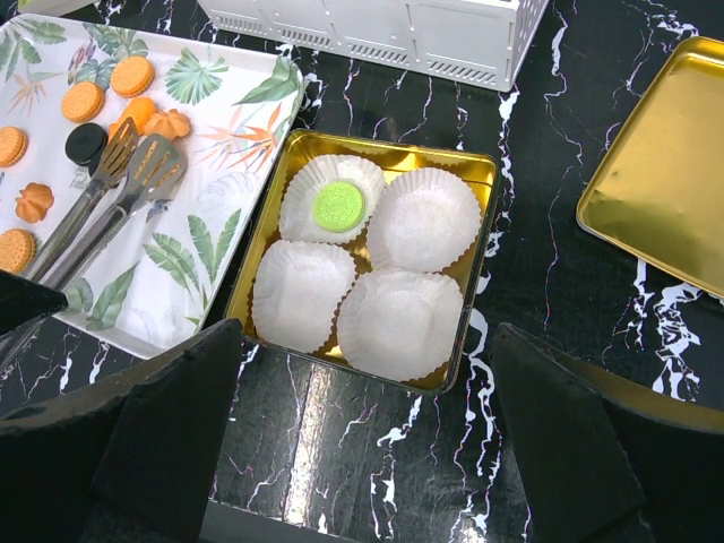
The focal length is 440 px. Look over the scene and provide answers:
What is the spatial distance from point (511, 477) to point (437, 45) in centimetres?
33.4

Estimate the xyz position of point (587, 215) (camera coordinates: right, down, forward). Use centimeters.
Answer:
(16.6, -4.6, 33.1)

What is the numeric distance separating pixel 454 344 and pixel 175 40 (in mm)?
432

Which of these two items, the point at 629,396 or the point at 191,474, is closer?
the point at 629,396

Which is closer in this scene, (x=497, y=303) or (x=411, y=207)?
(x=497, y=303)

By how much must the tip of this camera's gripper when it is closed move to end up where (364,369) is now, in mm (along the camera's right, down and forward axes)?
(0, 49, 179)

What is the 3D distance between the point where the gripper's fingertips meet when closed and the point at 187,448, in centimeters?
6.4

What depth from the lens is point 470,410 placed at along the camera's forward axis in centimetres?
32.0

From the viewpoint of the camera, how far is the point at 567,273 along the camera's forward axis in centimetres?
32.7

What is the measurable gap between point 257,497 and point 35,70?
1.813 ft

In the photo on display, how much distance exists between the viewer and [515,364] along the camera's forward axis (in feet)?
0.41

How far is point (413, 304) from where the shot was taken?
1.117 ft

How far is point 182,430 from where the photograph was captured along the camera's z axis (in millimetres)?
105

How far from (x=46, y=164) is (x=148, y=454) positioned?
0.52m

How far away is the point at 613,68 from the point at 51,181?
0.55 metres

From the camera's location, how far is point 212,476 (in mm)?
124

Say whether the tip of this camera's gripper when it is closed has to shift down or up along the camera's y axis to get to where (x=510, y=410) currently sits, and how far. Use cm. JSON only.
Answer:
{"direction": "down", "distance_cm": 1.9}

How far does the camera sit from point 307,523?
0.33m

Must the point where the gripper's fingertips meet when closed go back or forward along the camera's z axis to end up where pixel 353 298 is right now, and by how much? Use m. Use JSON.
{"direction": "forward", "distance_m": 0.186}

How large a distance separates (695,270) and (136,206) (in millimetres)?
445

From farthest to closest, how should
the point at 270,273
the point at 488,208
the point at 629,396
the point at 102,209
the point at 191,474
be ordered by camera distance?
1. the point at 102,209
2. the point at 270,273
3. the point at 488,208
4. the point at 191,474
5. the point at 629,396

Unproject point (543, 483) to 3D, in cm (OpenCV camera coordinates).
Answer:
(4.2, 5.0, 10.5)

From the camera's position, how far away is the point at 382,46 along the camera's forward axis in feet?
1.28

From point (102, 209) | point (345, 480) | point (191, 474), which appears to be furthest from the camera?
point (102, 209)

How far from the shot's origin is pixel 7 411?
1.372 ft

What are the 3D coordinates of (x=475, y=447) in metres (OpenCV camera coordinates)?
(0.077, 0.121, 0.313)
